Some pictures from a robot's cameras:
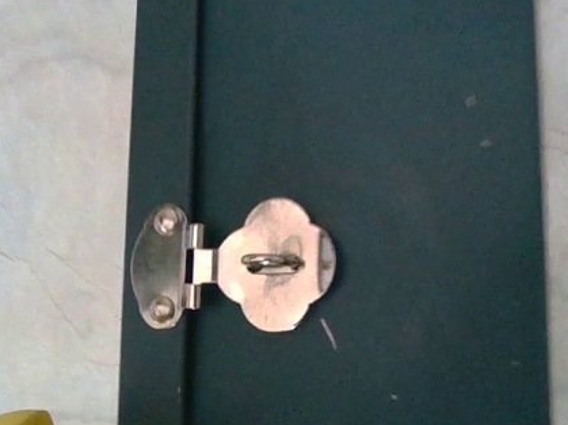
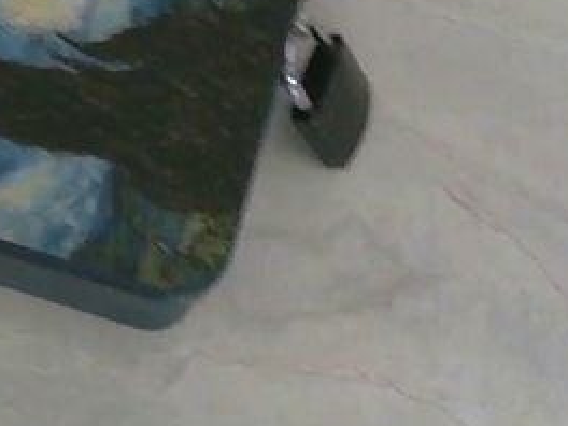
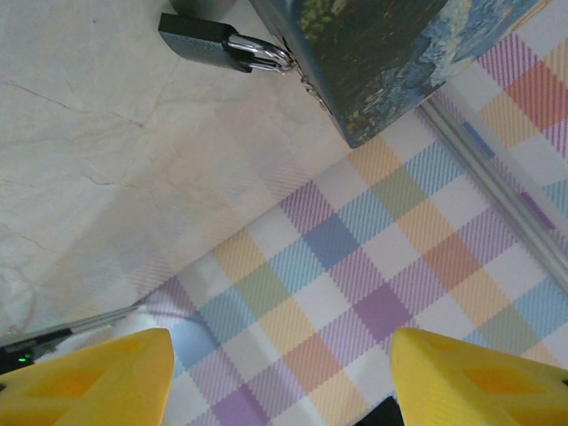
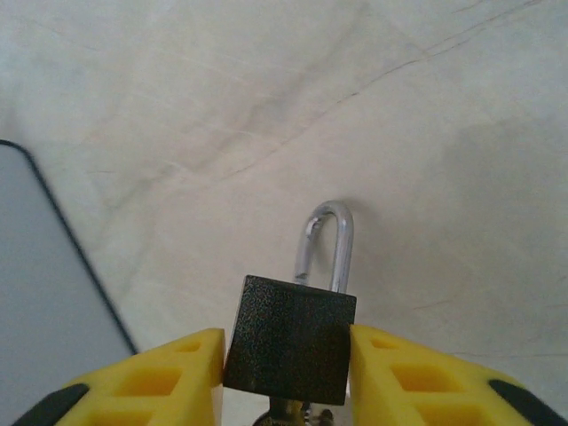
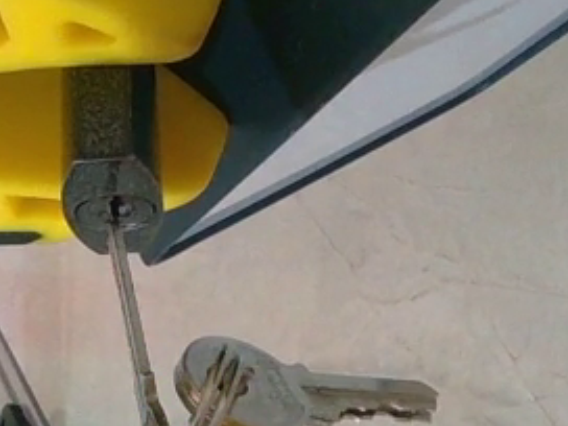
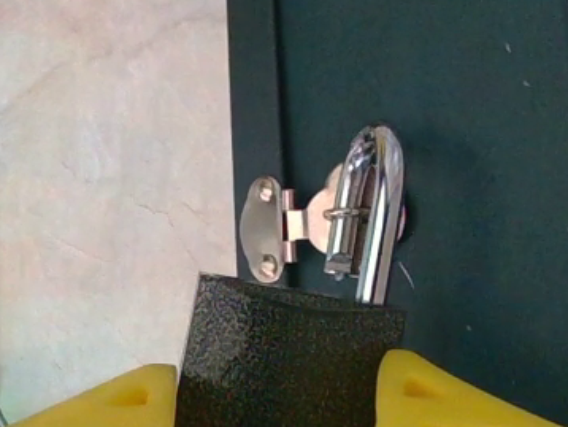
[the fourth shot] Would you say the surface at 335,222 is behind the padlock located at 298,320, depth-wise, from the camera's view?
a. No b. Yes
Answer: b
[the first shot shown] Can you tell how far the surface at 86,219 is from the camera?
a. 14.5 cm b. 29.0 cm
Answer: b
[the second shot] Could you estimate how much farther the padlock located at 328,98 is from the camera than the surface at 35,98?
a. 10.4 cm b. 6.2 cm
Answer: b
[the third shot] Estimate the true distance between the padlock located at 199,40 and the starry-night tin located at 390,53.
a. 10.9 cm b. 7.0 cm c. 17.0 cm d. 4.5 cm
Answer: b
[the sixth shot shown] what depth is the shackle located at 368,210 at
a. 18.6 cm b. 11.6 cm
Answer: b
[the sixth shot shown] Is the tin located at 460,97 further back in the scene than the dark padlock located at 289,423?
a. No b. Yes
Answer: b
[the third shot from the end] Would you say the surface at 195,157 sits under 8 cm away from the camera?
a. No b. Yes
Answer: a
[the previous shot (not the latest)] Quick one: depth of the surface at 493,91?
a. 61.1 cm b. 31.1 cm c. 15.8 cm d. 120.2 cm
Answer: b
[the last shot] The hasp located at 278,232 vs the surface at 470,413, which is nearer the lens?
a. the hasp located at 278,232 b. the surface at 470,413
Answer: b
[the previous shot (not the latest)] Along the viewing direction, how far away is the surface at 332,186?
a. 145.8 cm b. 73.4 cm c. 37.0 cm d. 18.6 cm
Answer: c
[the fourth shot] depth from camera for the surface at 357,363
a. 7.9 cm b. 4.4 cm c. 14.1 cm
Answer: a
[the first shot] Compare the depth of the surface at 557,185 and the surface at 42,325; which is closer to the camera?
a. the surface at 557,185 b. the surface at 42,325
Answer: a
